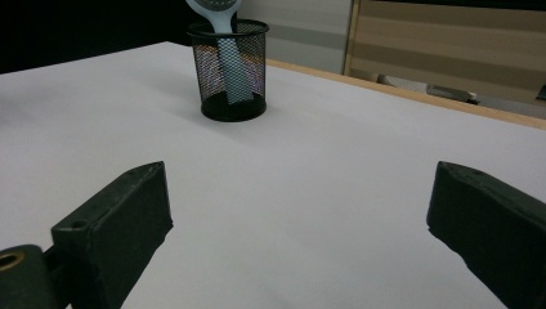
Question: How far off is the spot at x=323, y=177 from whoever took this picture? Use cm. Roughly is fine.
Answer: 24 cm

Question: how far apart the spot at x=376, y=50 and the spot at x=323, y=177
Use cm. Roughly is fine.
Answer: 135 cm

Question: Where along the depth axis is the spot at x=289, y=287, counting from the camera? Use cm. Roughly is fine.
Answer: 16 cm

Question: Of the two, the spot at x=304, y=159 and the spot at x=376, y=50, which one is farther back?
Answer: the spot at x=376, y=50

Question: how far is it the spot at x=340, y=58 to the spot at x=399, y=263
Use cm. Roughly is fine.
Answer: 145 cm

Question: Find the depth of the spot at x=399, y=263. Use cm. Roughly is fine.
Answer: 17 cm

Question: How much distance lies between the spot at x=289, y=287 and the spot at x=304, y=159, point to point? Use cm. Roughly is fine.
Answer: 13 cm

